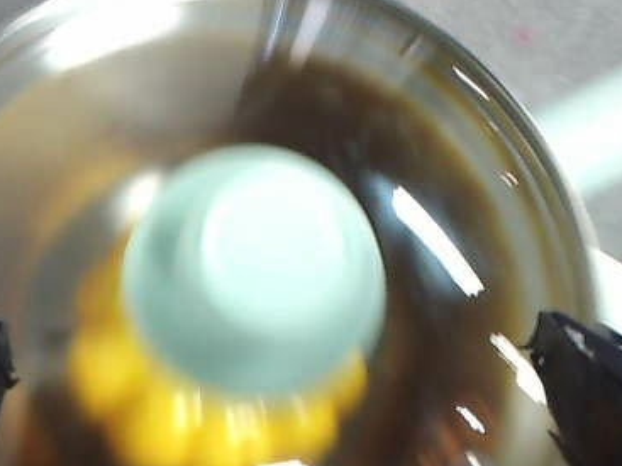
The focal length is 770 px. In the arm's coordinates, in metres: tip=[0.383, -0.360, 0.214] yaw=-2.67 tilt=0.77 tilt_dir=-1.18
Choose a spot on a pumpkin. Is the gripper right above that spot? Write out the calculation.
Pumpkin: at (178, 412)
Spot straight below the gripper: (277, 347)
Offset right in the image ≈ -0.017 m
Offset up in the image ≈ -0.008 m
Image right, in the arm's axes = (cos(yaw), sin(yaw)) = (cos(-2.67), sin(-2.67)) = (-0.891, -0.454)
Image up, in the arm's axes = (-sin(yaw), cos(yaw)) = (0.454, -0.891)
Move = offset right × image right + offset up × image up = -0.017 × (-0.891, -0.454) + (-0.008) × (0.454, -0.891) = (0.012, 0.015) m
Target = tip + move = (0.383, -0.360) + (0.012, 0.015) = (0.395, -0.345) m
Length of the move = √(0.012² + 0.015²) = 0.019 m
Lined up (within 0.02 m)? 0.019 < 0.02, so yes
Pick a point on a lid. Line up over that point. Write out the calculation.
Lid: at (212, 260)
Spot straight below the gripper: (277, 347)
Offset right in the image ≈ -0.011 m
Offset up in the image ≈ 0.011 m
Image right, in the arm's axes = (cos(yaw), sin(yaw)) = (cos(-2.67), sin(-2.67)) = (-0.891, -0.454)
Image up, in the arm's axes = (-sin(yaw), cos(yaw)) = (0.454, -0.891)
Move = offset right × image right + offset up × image up = -0.011 × (-0.891, -0.454) + 0.011 × (0.454, -0.891) = (0.015, -0.005) m
Target = tip + move = (0.383, -0.360) + (0.015, -0.005) = (0.398, -0.365) m
Length of the move = √(0.015² + (-0.005)²) = 0.016 m
Lined up to begin with (within 0.02 m)? 0.016 < 0.02, so yes
